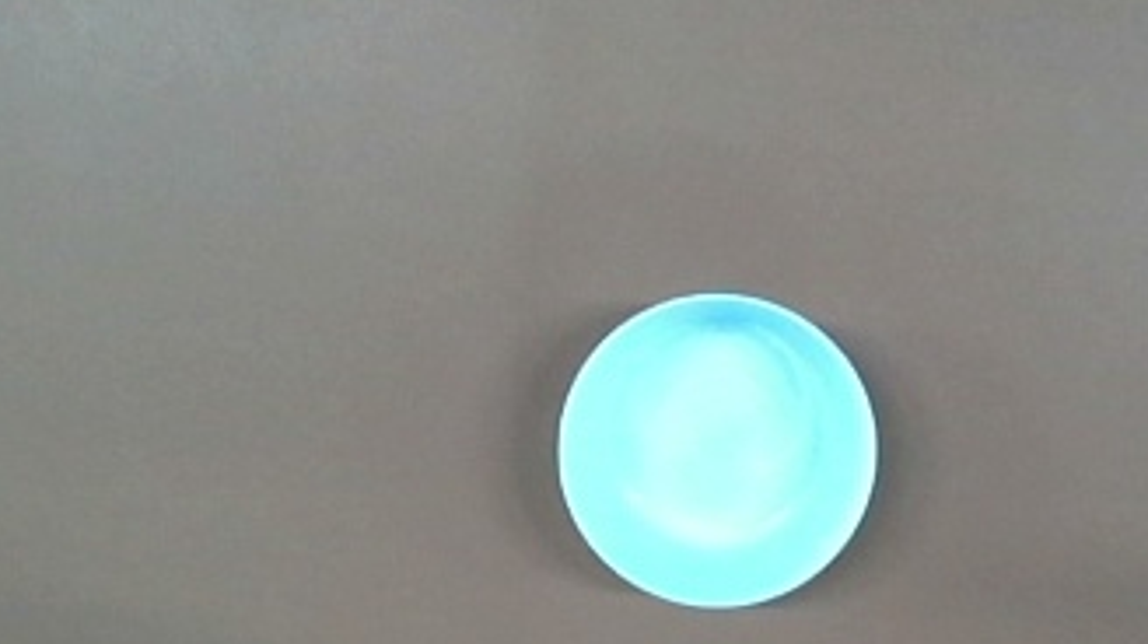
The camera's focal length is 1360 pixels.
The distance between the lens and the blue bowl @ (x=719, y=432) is 54 cm.
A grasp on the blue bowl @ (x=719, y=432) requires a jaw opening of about 12 cm.
